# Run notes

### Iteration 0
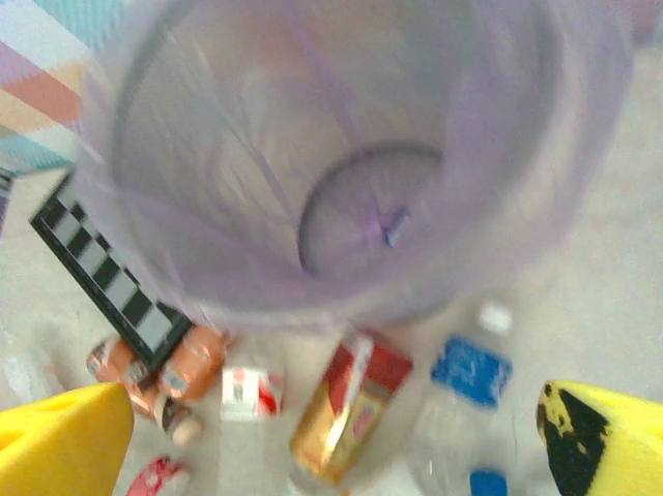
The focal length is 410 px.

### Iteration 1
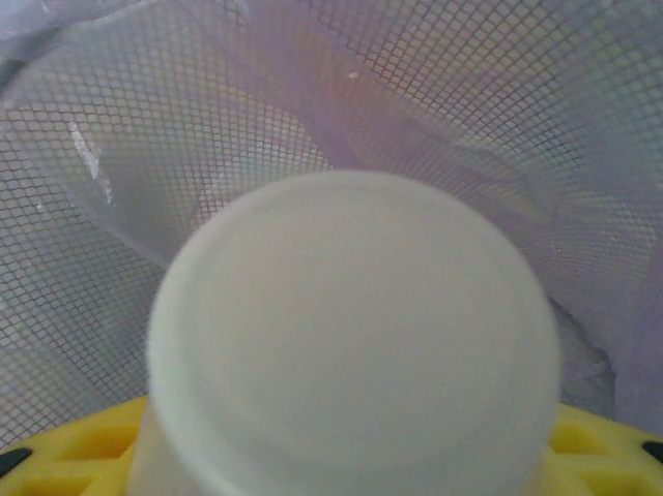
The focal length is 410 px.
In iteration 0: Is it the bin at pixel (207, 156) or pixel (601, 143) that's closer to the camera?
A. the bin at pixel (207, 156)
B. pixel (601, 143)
B
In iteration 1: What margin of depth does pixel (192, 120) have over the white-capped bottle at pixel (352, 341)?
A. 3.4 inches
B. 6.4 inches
A
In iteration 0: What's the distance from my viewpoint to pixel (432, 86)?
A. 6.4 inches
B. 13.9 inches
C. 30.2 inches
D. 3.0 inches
B
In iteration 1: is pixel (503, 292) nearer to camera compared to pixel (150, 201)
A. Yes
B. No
A
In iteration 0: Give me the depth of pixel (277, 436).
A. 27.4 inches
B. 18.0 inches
B
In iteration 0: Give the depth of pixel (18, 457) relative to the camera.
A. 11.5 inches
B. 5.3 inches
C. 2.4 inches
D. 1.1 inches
C
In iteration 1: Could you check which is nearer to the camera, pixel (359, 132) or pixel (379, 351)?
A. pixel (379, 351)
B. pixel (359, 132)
A
